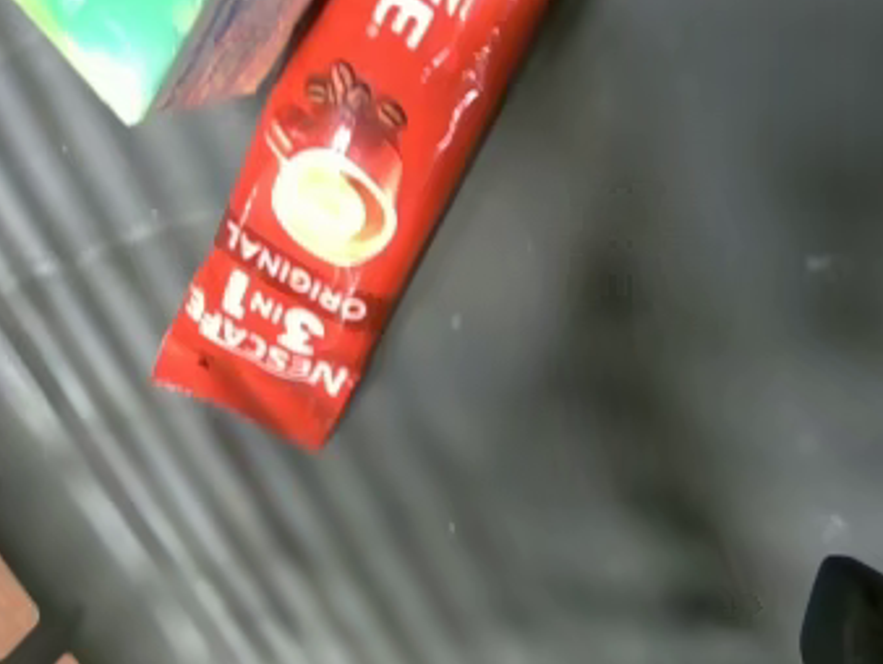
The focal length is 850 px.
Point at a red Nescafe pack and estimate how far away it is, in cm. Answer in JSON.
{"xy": [401, 66], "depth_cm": 10.8}
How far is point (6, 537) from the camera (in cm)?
17.7
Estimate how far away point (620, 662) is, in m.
0.156
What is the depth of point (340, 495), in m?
0.161
